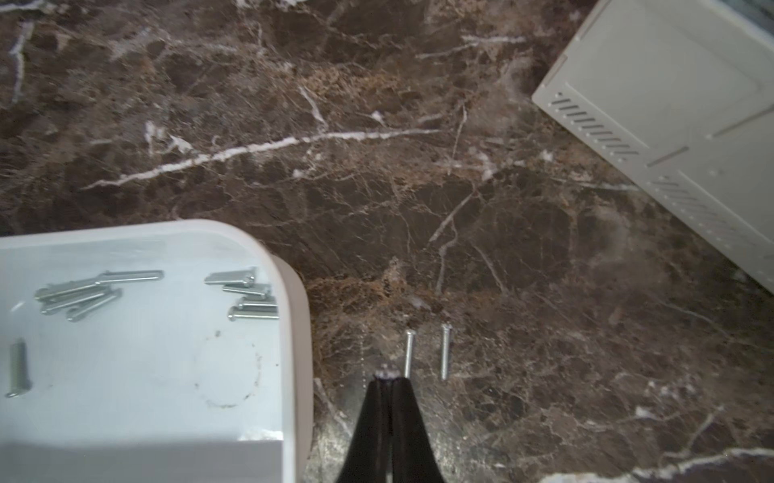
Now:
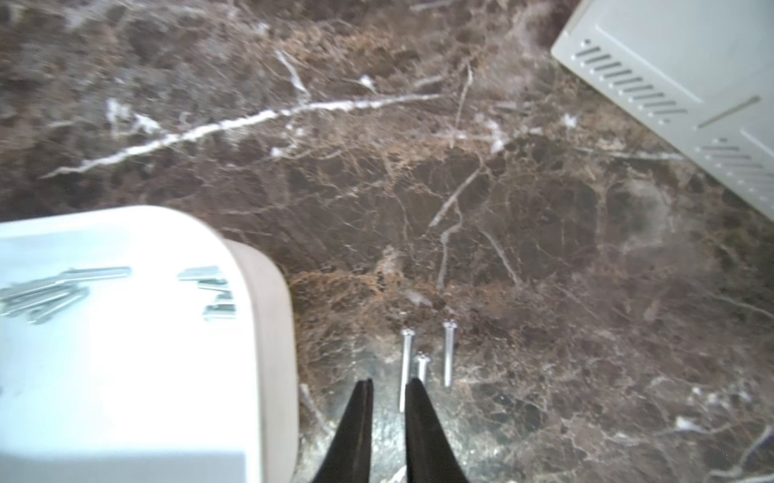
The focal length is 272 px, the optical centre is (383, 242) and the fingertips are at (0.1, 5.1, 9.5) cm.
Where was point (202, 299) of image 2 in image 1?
[227, 301]
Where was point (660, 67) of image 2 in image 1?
[615, 118]
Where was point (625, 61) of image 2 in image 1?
[589, 112]
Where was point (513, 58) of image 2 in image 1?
[500, 102]
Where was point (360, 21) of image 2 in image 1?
[372, 65]
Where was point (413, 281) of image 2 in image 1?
[415, 288]
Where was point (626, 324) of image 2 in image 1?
[594, 327]
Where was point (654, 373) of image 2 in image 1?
[617, 369]
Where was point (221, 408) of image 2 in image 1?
[243, 399]
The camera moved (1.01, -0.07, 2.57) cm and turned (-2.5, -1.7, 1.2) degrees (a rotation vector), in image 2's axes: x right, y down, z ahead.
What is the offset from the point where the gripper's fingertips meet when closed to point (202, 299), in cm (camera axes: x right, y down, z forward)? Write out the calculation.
In image 1: (227, 301)
Lens distortion: small
Corrected for the turn = (227, 301) rotated by (2.5, 1.7, -1.2) degrees = (240, 291)
Parallax in x = 240 - 202 = 38 px
Pixels from centre = 240 - 383 = -143 px
Depth = (focal length · move right - pixels from centre · move ahead) / parallax = (272 · 1.01 - (-143) · 2.57) / 38 = (274.72 - (-367.51)) / 38 = 642.23 / 38 = 16.9 cm
Right of the camera ≈ -11.3 cm
Down from the camera ≈ 3.3 cm
From the fingertips = (right, down, depth) - fingertips = (-11.3, 3.3, 16.9) - (0.1, 5.1, 9.5) = (-11.4, -1.8, 7.4) cm
Between the fingers? no
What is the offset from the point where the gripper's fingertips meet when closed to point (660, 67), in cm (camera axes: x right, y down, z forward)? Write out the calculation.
In image 1: (615, 118)
Lens distortion: small
Corrected for the turn = (615, 118) rotated by (2.5, 1.7, -1.2) degrees = (632, 95)
Parallax in x = 632 - 660 = -28 px
Pixels from centre = 632 - 383 = 249 px
Depth = (focal length · move right - pixels from centre · move ahead) / parallax = (272 · 1.01 - 249 · 2.57) / (-28) = (274.72 - 639.93) / (-28) = -365.21 / (-28) = 13.0 cm
Right of the camera ≈ 13.3 cm
Down from the camera ≈ -7.9 cm
From the fingertips = (right, down, depth) - fingertips = (13.3, -7.9, 13.0) - (0.1, 5.1, 9.5) = (13.2, -13.0, 3.5) cm
Between the fingers? no
